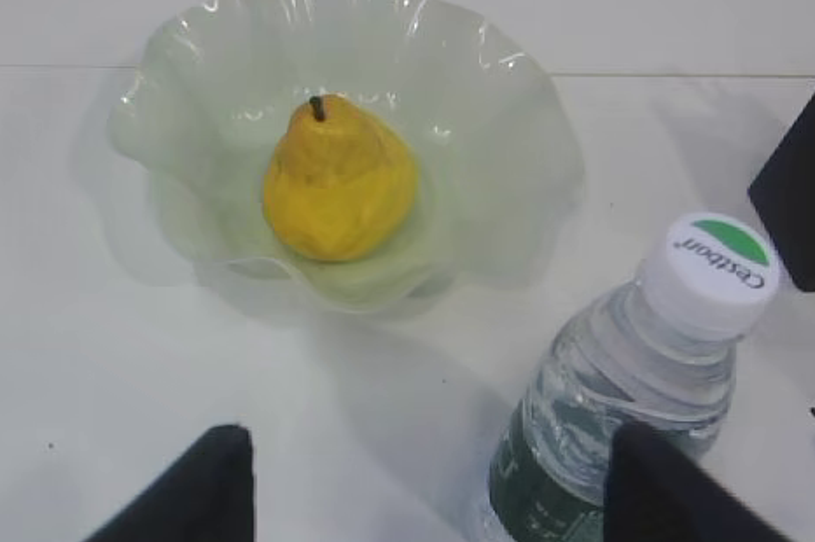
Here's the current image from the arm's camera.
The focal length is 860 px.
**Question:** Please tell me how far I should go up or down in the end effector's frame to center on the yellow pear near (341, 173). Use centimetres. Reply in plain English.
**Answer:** The up/down move of the end effector in its own frame that lines it up with the yellow pear near (341, 173) is 2.3 centimetres down.

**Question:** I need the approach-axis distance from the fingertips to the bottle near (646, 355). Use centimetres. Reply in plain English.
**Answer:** The axial distance from the jaws to the bottle near (646, 355) is 11.5 centimetres.

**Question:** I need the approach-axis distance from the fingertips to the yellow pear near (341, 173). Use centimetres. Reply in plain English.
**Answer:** The axial distance from the jaws to the yellow pear near (341, 173) is 25.9 centimetres.

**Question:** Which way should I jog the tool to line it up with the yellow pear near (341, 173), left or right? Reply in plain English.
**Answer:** In the photo, the yellow pear near (341, 173) is found to the left of the gripper.

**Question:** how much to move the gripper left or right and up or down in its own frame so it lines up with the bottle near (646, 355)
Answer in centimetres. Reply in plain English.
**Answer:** To center the bottle near (646, 355) on the tool axis, the gripper moves 6.1 centimetres right and 3.5 centimetres down.

